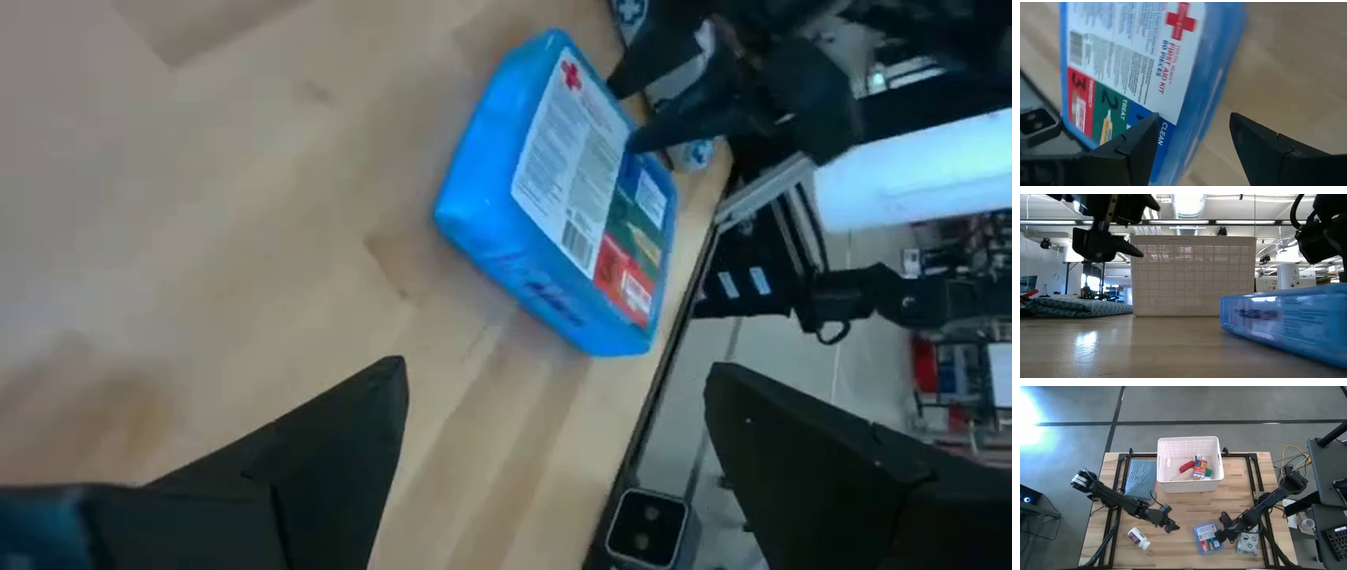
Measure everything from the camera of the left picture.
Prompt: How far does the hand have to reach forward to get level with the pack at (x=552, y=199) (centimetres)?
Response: Roughly 17 cm.

